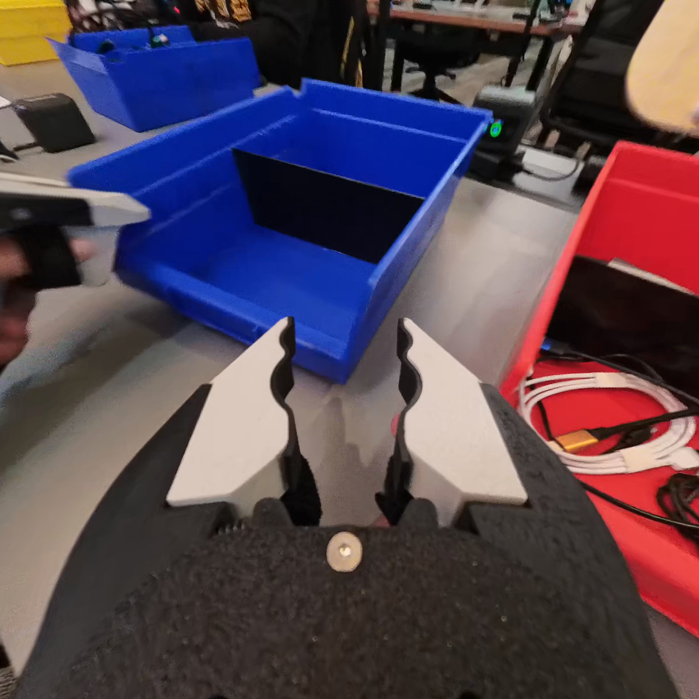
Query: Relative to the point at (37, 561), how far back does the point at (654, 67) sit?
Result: About 0.090 meters.
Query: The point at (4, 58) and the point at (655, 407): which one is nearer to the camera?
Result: The point at (655, 407).
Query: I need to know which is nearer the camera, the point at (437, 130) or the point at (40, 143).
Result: The point at (437, 130).
